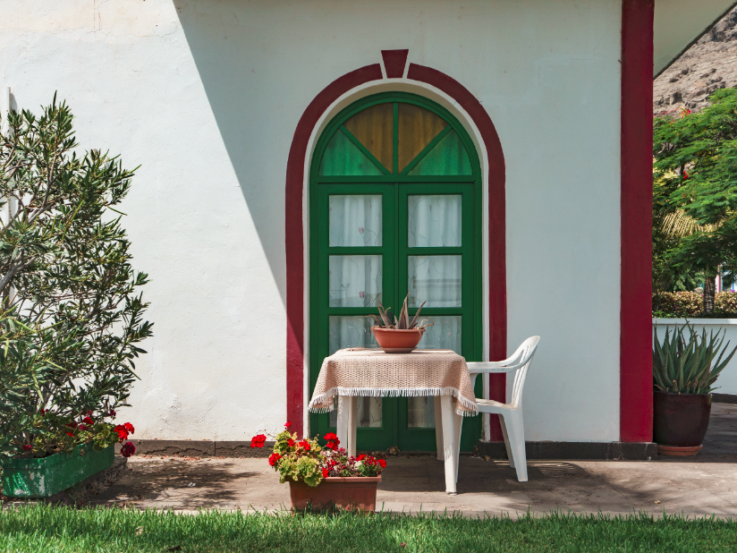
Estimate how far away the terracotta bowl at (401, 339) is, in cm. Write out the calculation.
Opposite edges: (371, 328), (425, 331)
Actual size ≈ 37.2 cm
Apparent size = √((425 − 371)² + (331 − 328)²) = 54 px
Focal length ≈ 640 px
Depth = focal length × actual size / apparent size = 640 × 37.2 / 54 = 440.9 cm
